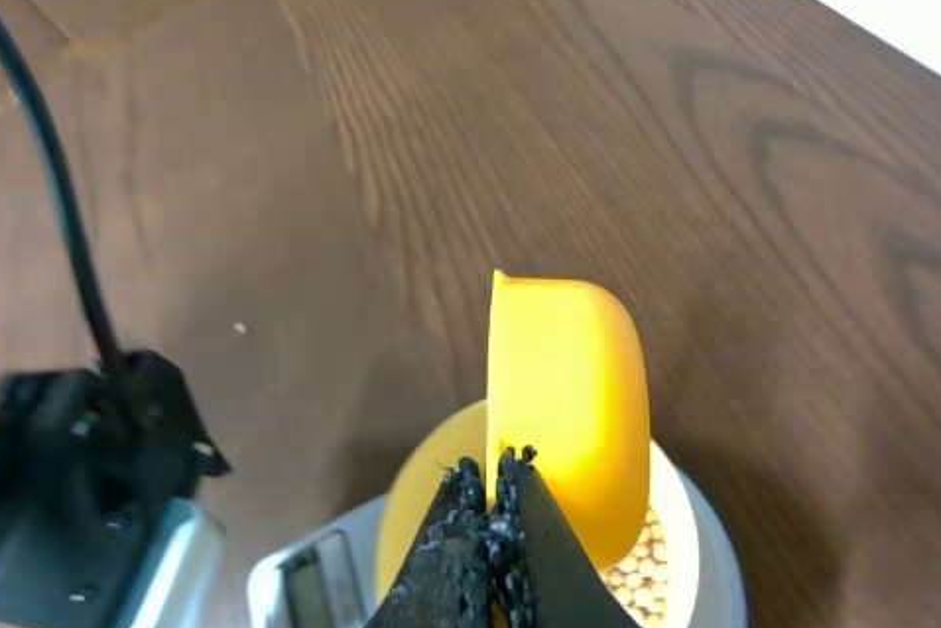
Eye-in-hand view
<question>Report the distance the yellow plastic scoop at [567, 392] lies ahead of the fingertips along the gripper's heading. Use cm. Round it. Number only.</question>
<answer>2</answer>
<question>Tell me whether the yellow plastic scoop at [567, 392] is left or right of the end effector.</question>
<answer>right</answer>
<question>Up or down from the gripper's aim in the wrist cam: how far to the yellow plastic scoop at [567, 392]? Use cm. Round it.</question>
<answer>up 1</answer>
